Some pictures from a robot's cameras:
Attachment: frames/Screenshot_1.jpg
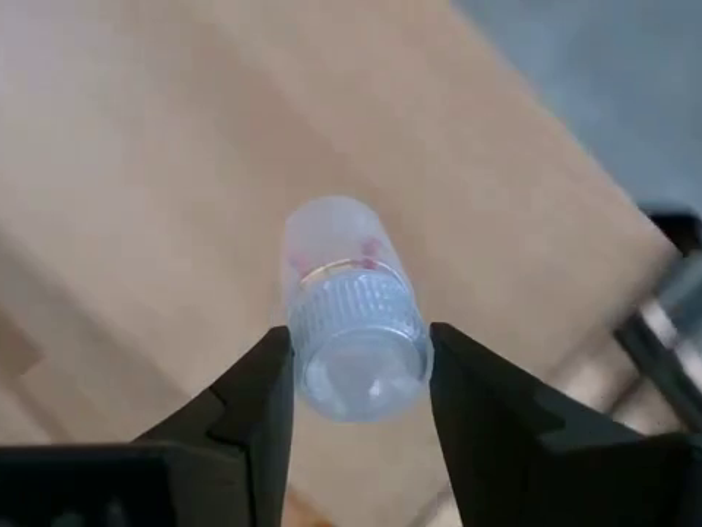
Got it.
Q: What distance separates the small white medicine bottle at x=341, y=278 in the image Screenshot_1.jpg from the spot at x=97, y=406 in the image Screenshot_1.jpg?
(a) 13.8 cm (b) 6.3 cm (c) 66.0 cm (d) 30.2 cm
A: (d) 30.2 cm
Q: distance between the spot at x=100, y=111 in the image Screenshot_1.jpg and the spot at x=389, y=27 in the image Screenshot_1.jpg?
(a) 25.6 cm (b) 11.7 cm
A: (b) 11.7 cm
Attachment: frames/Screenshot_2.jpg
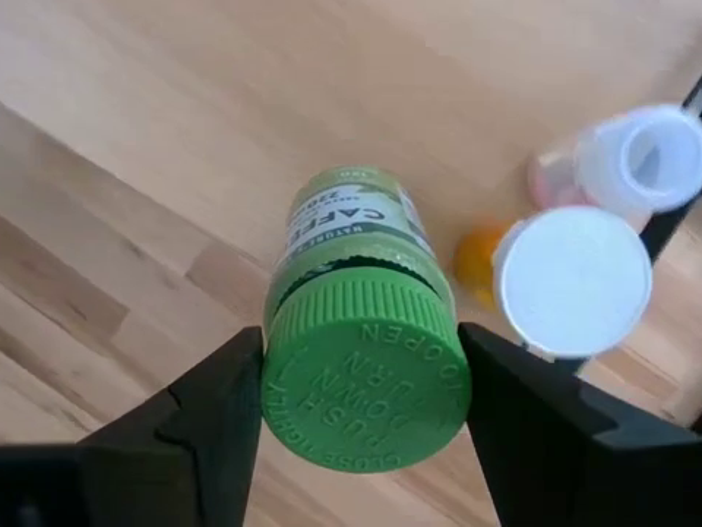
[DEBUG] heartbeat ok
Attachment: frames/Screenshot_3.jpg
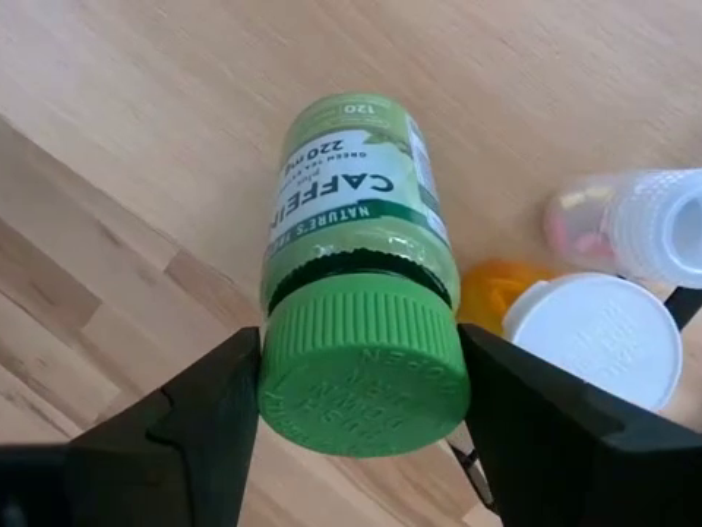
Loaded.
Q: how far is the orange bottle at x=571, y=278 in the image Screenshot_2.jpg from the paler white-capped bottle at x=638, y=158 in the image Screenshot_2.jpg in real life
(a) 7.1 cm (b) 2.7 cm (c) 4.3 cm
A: (c) 4.3 cm
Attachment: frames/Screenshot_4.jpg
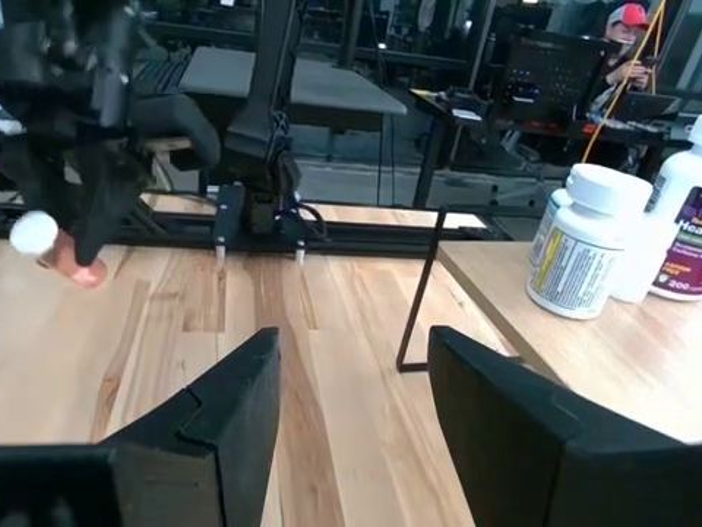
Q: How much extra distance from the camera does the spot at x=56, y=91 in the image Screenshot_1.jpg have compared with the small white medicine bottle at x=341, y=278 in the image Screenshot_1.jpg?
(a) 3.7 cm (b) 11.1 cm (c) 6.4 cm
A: (c) 6.4 cm
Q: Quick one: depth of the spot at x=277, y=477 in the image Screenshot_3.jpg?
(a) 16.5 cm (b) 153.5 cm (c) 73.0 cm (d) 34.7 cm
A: (d) 34.7 cm
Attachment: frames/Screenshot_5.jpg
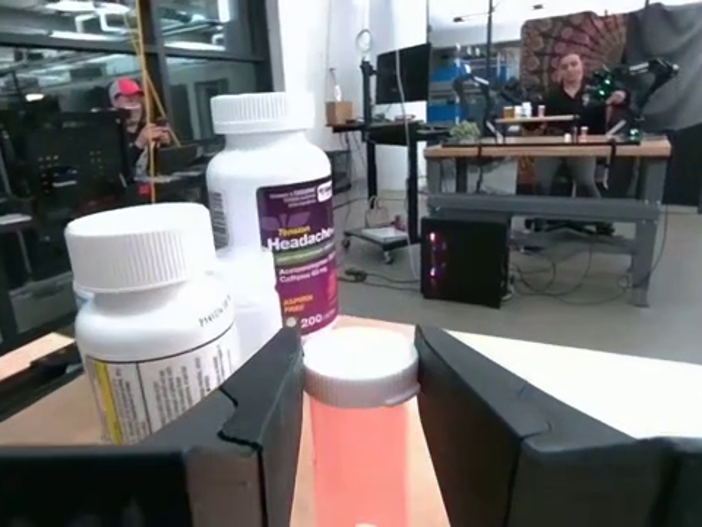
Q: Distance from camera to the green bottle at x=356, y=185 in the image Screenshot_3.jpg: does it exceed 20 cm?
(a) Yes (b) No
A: (b) No
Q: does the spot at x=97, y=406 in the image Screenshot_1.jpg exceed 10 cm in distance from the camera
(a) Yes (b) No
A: (a) Yes
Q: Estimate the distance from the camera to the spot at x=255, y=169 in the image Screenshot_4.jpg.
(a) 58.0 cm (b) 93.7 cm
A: (a) 58.0 cm
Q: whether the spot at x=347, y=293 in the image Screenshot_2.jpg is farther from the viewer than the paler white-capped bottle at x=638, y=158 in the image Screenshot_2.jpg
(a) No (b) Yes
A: (a) No
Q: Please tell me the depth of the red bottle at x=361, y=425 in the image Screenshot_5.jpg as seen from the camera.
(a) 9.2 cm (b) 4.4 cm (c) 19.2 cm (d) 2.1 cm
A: (a) 9.2 cm
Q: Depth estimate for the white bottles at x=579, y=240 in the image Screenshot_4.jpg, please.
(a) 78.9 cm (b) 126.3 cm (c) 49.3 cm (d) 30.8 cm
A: (d) 30.8 cm
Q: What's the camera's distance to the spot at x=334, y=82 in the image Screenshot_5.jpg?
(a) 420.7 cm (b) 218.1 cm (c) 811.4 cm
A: (a) 420.7 cm
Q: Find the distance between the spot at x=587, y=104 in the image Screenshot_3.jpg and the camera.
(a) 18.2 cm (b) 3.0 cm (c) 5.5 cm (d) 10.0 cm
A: (a) 18.2 cm
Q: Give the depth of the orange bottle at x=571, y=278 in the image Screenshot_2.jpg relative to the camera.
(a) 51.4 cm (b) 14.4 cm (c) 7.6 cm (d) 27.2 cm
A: (b) 14.4 cm
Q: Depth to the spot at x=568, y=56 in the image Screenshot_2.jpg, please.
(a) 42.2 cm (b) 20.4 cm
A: (b) 20.4 cm
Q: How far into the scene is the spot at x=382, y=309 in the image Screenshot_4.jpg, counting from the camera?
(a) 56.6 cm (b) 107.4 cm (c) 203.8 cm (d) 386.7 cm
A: (a) 56.6 cm
